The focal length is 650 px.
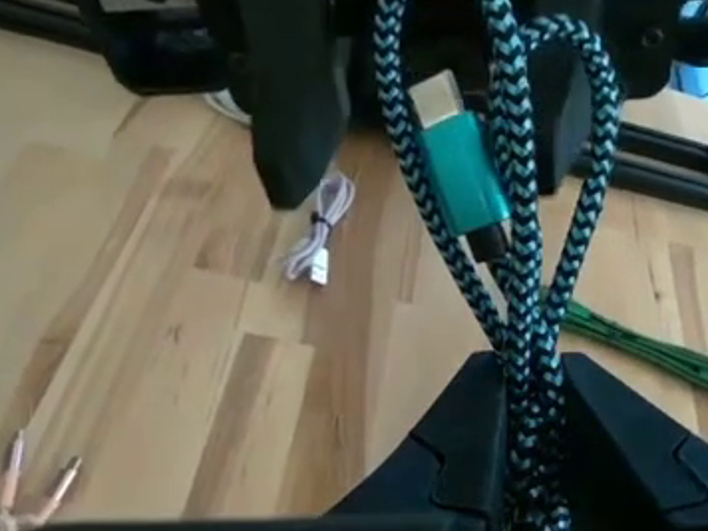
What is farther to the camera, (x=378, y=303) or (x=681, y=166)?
(x=681, y=166)

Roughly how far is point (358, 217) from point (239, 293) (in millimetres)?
107

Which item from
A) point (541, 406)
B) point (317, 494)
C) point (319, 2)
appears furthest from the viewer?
point (317, 494)

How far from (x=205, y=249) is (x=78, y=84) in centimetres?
18.4

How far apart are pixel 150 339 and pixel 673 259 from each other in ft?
1.311

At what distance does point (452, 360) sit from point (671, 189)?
0.285 m

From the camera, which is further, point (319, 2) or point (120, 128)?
point (120, 128)

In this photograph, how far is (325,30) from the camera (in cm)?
12.4

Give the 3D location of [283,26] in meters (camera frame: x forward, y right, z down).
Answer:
(0.122, -0.012, -0.044)

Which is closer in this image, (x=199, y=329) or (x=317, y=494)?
(x=317, y=494)

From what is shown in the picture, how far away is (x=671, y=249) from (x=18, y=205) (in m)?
0.484

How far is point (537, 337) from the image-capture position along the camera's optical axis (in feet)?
0.306

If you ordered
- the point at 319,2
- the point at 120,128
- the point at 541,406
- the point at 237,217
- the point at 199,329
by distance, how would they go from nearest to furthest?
the point at 541,406
the point at 319,2
the point at 199,329
the point at 237,217
the point at 120,128

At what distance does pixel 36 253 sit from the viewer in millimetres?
434

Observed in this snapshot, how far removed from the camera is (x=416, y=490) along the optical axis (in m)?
0.062

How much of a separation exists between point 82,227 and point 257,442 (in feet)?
0.610

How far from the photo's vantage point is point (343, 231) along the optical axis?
47.7 centimetres

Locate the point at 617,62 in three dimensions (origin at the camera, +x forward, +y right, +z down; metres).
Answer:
(0.136, 0.059, -0.046)

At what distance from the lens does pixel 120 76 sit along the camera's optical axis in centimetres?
18.4

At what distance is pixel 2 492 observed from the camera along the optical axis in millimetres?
348

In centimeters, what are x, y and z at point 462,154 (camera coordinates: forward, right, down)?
(9.6, 1.7, -1.7)

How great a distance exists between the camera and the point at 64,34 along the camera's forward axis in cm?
55.1

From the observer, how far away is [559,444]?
0.088m
